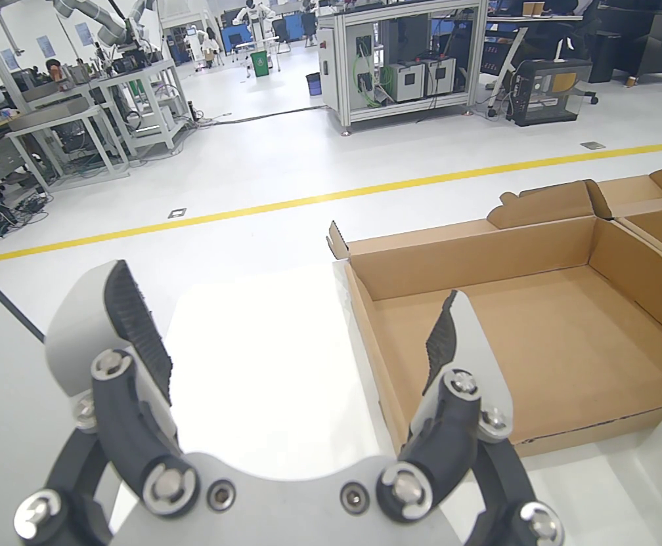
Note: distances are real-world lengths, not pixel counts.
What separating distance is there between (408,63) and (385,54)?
0.955ft

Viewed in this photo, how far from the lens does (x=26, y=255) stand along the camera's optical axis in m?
1.918

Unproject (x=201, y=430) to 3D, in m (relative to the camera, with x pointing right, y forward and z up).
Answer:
(-0.127, 0.290, -0.156)

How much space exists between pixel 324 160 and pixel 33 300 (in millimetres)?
2208

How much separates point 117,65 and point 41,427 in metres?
3.727

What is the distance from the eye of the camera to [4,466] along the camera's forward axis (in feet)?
1.166

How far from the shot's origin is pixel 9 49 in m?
2.951

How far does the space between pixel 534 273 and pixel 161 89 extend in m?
4.261

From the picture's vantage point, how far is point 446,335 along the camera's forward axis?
110 mm

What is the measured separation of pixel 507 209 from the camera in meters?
0.598

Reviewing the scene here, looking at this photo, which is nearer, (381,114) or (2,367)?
(2,367)

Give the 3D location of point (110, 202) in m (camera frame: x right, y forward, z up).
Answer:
(-1.891, 2.443, 0.613)

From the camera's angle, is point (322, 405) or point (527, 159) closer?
point (322, 405)

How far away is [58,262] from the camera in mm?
1819

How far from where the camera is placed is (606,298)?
1.271 ft

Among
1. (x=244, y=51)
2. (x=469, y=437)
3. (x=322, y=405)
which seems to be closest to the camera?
(x=469, y=437)

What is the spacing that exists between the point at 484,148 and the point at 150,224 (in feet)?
8.112

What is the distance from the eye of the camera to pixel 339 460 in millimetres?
276

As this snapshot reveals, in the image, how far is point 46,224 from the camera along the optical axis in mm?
2273

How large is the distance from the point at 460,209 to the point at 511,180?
1.520 feet

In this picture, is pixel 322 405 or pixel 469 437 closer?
pixel 469 437

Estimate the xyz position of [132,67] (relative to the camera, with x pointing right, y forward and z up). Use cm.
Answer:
(-197.2, 283.8, 207.7)

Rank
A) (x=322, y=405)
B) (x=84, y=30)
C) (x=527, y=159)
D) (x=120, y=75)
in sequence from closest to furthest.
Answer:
(x=322, y=405) < (x=527, y=159) < (x=120, y=75) < (x=84, y=30)
